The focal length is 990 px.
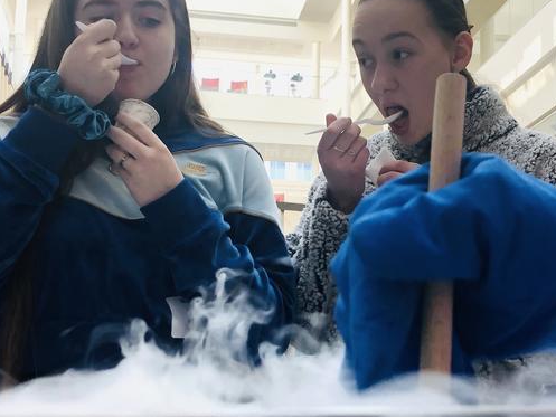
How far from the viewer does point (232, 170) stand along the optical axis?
107cm

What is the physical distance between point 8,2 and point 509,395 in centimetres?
1325

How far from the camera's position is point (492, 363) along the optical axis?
694 millimetres

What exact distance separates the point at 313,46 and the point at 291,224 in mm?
6356

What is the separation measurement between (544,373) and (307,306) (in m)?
0.60

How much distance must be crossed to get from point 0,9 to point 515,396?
10.5 meters

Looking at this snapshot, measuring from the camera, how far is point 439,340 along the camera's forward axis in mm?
361

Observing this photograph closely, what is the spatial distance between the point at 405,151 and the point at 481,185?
857 mm

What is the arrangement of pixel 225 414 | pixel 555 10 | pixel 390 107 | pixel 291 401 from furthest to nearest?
pixel 555 10 > pixel 390 107 > pixel 291 401 > pixel 225 414

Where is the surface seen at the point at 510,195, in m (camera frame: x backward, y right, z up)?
(-0.34, 0.08, 0.00)

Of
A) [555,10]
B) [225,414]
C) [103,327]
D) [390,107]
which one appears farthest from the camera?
[555,10]

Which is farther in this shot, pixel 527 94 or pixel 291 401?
pixel 527 94

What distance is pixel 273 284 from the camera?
0.96 metres

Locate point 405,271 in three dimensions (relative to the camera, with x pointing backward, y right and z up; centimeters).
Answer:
(-35, 5, -2)

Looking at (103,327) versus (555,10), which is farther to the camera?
(555,10)

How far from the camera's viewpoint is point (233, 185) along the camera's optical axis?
106cm

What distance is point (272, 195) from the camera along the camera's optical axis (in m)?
1.12

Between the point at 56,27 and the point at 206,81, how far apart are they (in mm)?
15487

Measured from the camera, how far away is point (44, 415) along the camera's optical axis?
10.8 inches

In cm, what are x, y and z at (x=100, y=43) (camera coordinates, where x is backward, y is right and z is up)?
(-96, -17, 16)

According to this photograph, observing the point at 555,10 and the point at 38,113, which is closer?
the point at 38,113

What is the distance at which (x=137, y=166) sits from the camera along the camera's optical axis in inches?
35.8

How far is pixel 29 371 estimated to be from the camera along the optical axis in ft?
2.93
